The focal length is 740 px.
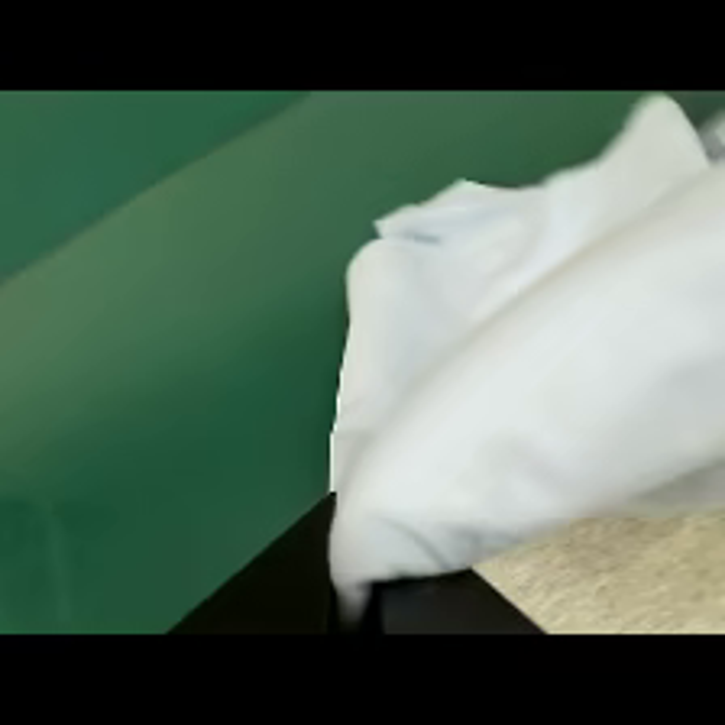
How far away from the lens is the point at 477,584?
4.73 inches

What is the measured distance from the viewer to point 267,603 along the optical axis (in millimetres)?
111

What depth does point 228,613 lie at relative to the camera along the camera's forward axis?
4.28 inches

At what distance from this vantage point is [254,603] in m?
0.111
